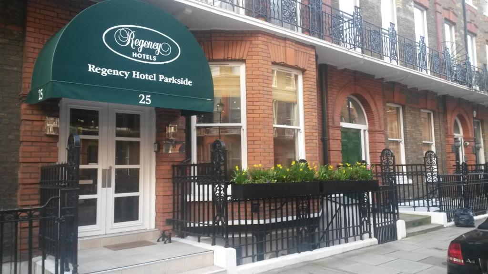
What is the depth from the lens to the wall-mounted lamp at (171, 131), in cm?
681.6
